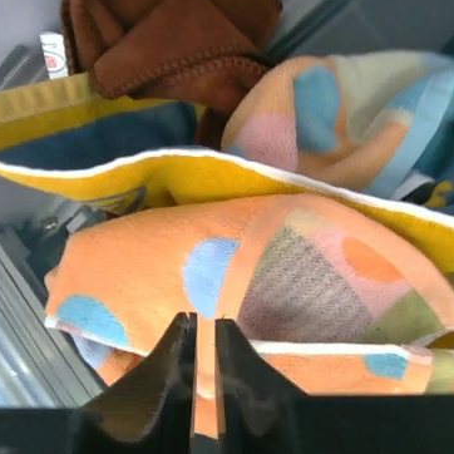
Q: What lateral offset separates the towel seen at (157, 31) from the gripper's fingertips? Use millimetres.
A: 25 mm left
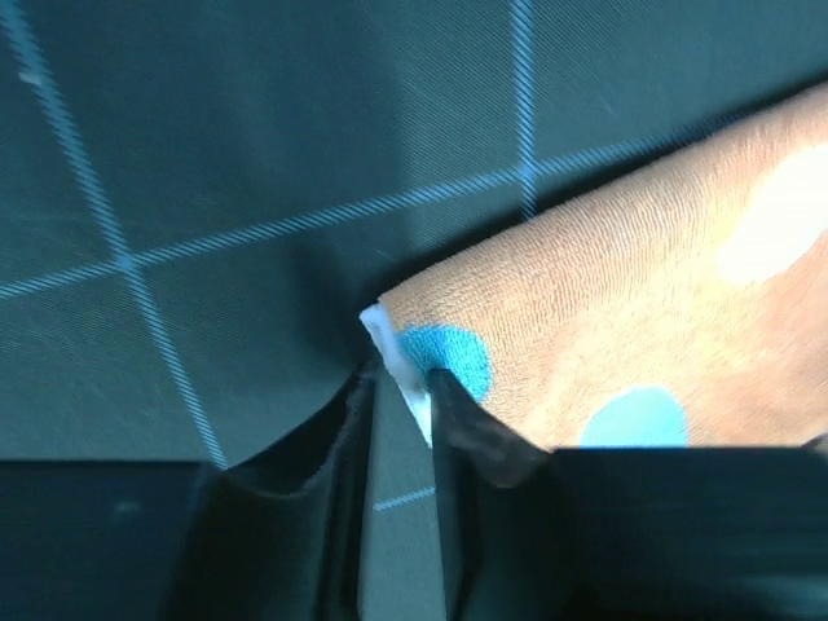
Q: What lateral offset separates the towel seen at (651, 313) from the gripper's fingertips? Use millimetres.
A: 76 mm right
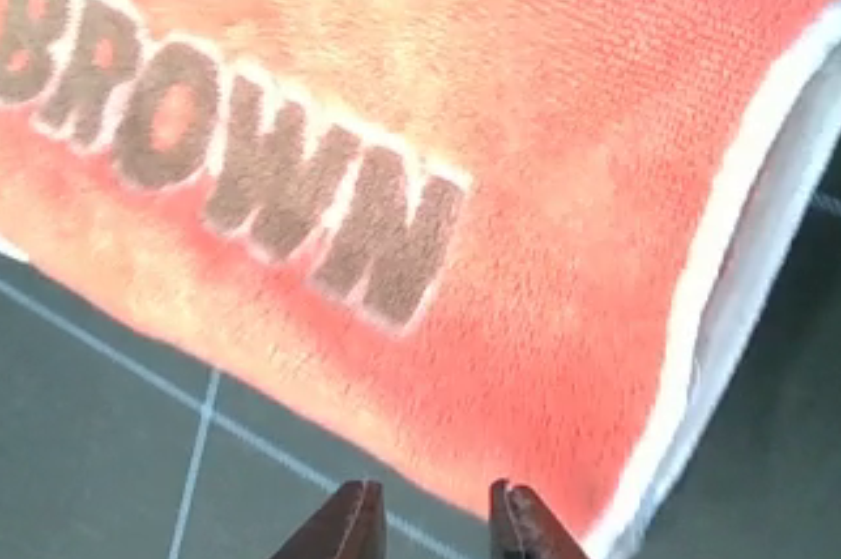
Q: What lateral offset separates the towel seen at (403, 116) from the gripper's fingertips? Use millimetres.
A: 7 mm left
